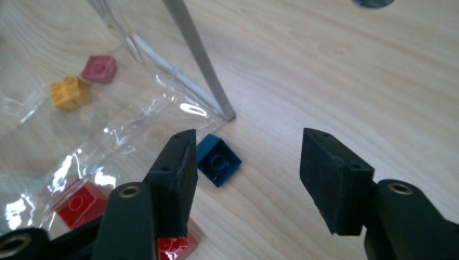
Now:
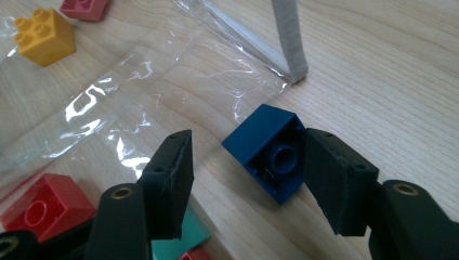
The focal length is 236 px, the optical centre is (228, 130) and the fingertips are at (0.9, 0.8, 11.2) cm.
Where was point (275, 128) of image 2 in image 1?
[211, 146]
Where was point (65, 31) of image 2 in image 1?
[85, 90]
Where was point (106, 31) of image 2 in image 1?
[113, 89]
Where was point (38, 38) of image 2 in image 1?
[67, 95]
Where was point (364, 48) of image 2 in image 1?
[267, 99]
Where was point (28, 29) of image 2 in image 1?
[60, 90]
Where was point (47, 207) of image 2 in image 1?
[83, 199]
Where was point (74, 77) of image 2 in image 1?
[91, 120]
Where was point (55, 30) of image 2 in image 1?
[79, 90]
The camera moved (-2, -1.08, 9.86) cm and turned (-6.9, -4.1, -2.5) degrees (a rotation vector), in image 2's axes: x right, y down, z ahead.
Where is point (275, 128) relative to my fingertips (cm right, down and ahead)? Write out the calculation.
Match in image 1: (211, 146)
Lens distortion: small
With the camera's turn undone = (211, 146) rotated by (6.9, 4.1, 2.5) degrees = (228, 117)
Shift in x = 228 − 275 = -47 px
Pixels from centre = 228 − 228 = 0 px
Depth = (focal length × move right − pixels from centre × move ahead) / shift = (236 × (-2) − 0 × 9.86) / (-47) = (-472 − 0) / (-47) = -472 / (-47) = 10.0 cm
Right of the camera = (x − centre x) × depth / focal length = (275 − 228) × 10.0 / 236 = 2.0 cm
Down from the camera = (y − centre y) × depth / focal length = (128 − 130) × 10.0 / 236 = -0.1 cm
Offset = (right, down, depth) − fingertips = (2.0, -0.1, 10.0) − (0.9, 0.8, 11.2) = (1.1, -0.9, -1.2) cm
Would the fingertips close on that exact spot? maybe
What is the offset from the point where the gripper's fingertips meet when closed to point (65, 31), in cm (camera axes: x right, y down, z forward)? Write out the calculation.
Match in image 1: (85, 90)
Lens distortion: small
With the camera's turn undone = (85, 90) rotated by (6.9, 4.1, 2.5) degrees = (106, 56)
Shift in x = 106 − 65 = 41 px
Pixels from centre = 106 − 228 = -122 px
Depth = (focal length × move right − pixels from centre × move ahead) / shift = (236 × (-2) − (-122) × 9.86) / 41 = (-472 − (-1202.92)) / 41 = 730.92 / 41 = 17.8 cm
Right of the camera ≈ -12.5 cm
Down from the camera ≈ -7.6 cm
Offset = (right, down, depth) − fingertips = (-12.5, -7.6, 17.8) − (0.9, 0.8, 11.2) = (-13.4, -8.4, 6.6) cm
Would the fingertips close on that exact spot? no
